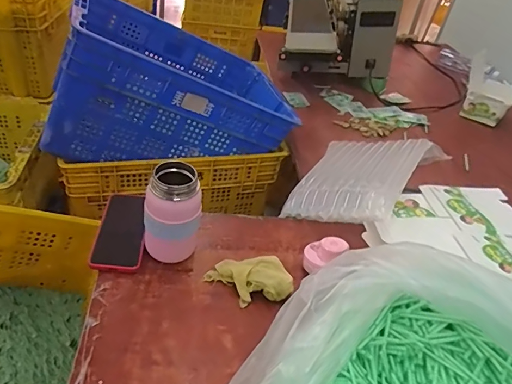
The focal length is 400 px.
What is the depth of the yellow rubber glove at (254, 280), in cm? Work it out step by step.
Edges: (204, 281), (289, 273)
Real span ≈ 12.7 cm
Span in the image = sqrt((289 - 204)^2 + (281 - 273)^2) = 85 px
Distance = focal length * real span / span in the image = 400 * 12.7 / 85 = 59.8 cm
